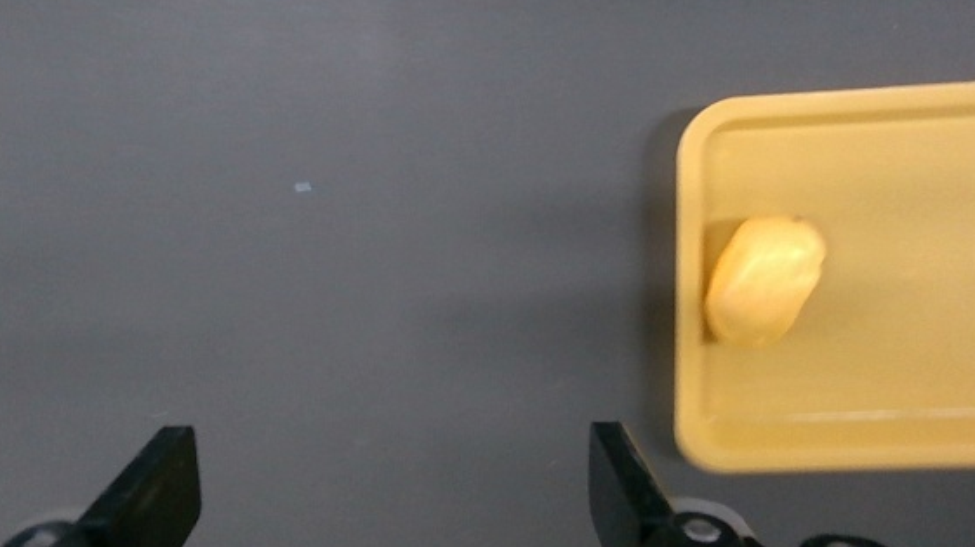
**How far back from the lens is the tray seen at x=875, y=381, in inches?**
Roughly 18.8 in.

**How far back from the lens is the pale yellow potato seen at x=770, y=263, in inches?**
Roughly 16.5 in.

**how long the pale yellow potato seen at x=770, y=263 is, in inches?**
Around 3.6 in, longest side.

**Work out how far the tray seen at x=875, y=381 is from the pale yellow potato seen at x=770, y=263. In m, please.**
I get 0.149 m.

